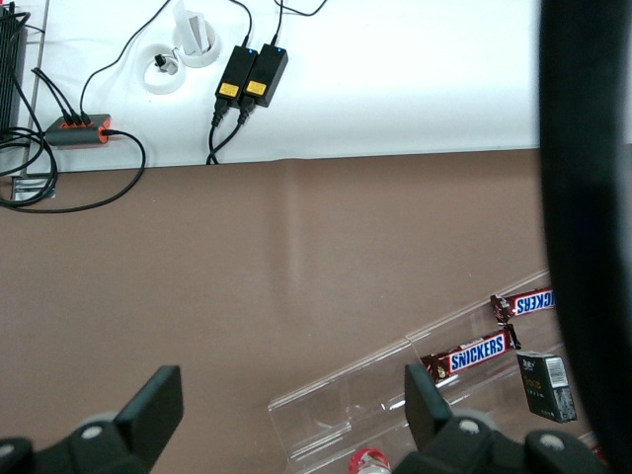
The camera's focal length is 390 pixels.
[INFO] distance camera to the spot at pixel (556, 215): 22.0 in
[INFO] the spot at pixel (411, 171) depth (from camera): 26.5 in
[INFO] the spot at pixel (453, 39) depth (from camera): 28.3 in
[INFO] camera depth of the spot at pixel (367, 432): 21.0 in
[INFO] depth of the spot at pixel (473, 267): 23.9 in
